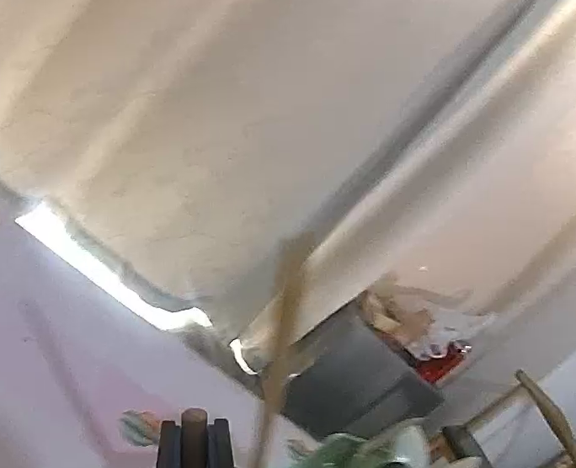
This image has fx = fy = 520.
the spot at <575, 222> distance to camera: 175.6 cm
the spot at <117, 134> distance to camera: 123.7 cm
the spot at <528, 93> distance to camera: 141.4 cm
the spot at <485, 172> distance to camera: 147.6 cm
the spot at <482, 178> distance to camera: 148.8 cm
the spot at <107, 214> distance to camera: 130.9 cm
